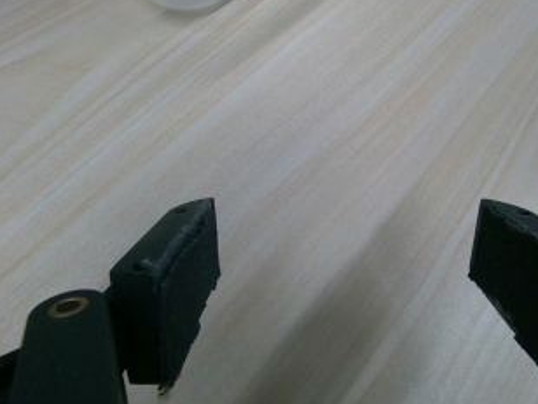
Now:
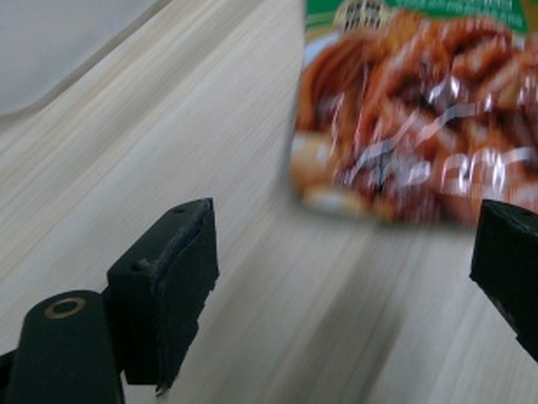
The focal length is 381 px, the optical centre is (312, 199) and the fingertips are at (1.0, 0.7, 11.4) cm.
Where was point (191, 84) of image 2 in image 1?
[327, 8]
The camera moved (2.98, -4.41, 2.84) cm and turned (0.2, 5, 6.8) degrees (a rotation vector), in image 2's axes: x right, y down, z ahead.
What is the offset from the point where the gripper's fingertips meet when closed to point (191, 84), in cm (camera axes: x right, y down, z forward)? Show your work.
In image 1: (327, 8)
Lens distortion: small
Without the rotation = (327, 8) rotated by (-0.2, -5, -6.8) degrees = (271, 11)
Shift in x = 271 - 191 = 80 px
Pixels from centre = 271 - 312 = -41 px
Depth = (focal length * move right - pixels from centre * move ahead) / shift = (381 * 2.98 - (-41) * 2.84) / 80 = (1135.38 - (-116.44)) / 80 = 1251.82 / 80 = 15.6 cm
Right of the camera = (x - centre x) * depth / focal length = (191 - 312) * 15.6 / 381 = -5.0 cm
Down from the camera = (y - centre y) * depth / focal length = (84 - 199) * 15.6 / 381 = -4.7 cm
From the fingertips = (right, down, depth) - fingertips = (-5.0, -4.7, 15.6) - (1.0, 0.7, 11.4) = (-6.0, -5.4, 4.2) cm
Between the fingers? no
